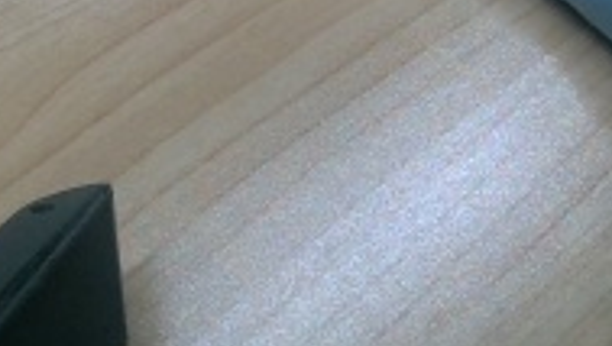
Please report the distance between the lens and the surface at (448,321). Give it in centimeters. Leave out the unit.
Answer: 10.3
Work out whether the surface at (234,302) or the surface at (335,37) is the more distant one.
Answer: surface at (335,37)
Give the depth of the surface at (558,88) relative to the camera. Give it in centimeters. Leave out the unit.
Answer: 12.3
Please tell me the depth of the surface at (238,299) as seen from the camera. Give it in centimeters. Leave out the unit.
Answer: 10.6
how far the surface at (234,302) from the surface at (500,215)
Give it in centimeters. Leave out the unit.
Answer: 4.4
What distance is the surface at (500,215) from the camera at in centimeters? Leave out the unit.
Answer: 11.1
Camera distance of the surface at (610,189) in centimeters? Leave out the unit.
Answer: 11.3
